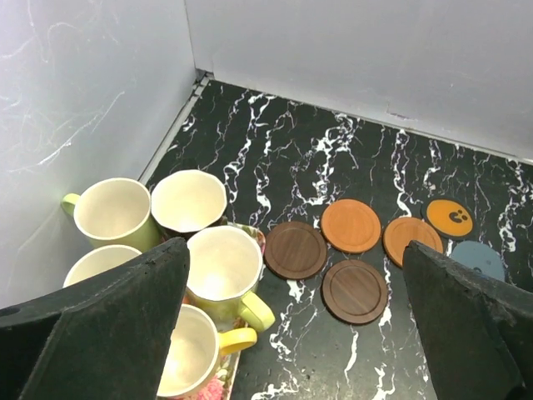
Q: Depth reading at the marked orange coaster located at (445, 212) in centimetres? A rough figure will do. Number only.
A: 58
Q: Estimate the camera's range to the grey-blue coaster located at (472, 253). Use centimetres. A rough figure will do. Number only.
A: 54
Q: How far is the dark brown coaster located at (296, 246) from me, looking through this camera in centimetres? A rough figure will do. Number only.
A: 51
Q: I'm curious how wide the marked orange coaster located at (445, 212) is. Use centimetres. A rough figure will do. Number only.
A: 8
Q: what's the real distance the dark brown coaster located at (296, 246) to the marked orange coaster located at (445, 212)
Use centimetres. A rough figure will do. Number only.
A: 25
